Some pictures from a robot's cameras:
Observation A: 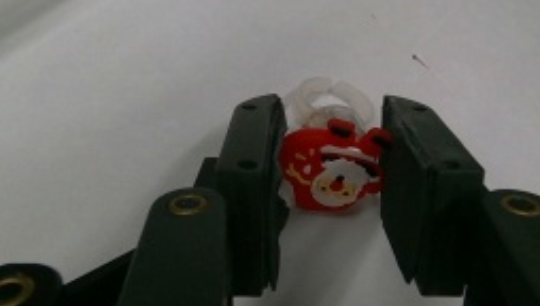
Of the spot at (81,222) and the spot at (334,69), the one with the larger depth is the spot at (334,69).
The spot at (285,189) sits 10.2 cm from the camera.
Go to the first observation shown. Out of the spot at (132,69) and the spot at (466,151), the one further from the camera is the spot at (132,69).
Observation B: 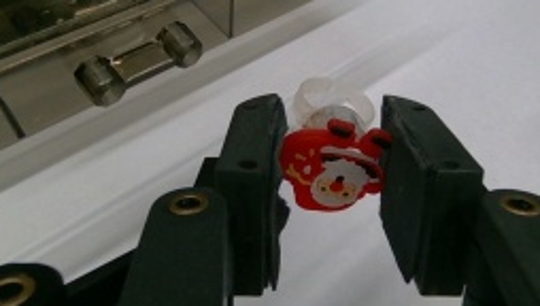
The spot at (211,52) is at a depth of 20.1 cm.
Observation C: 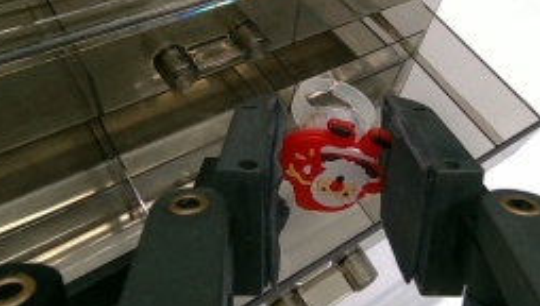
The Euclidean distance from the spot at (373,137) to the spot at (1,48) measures 9.0 cm.
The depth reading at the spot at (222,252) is 6.3 cm.
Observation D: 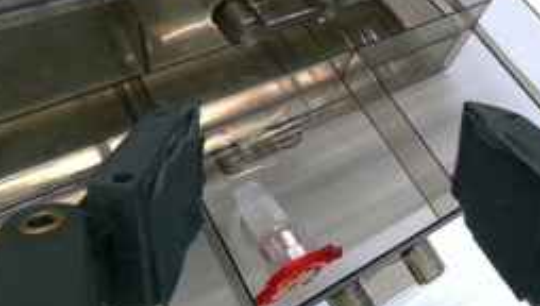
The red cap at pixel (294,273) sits 11.9 cm from the camera.
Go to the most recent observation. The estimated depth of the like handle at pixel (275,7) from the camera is 11.9 cm.
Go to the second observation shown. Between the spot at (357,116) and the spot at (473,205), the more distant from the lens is the spot at (357,116).
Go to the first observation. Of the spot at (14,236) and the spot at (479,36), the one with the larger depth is the spot at (479,36).
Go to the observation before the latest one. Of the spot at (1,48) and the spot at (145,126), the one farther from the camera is the spot at (145,126).
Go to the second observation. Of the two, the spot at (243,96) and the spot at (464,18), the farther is the spot at (464,18).
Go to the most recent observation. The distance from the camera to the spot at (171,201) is 8.6 cm.
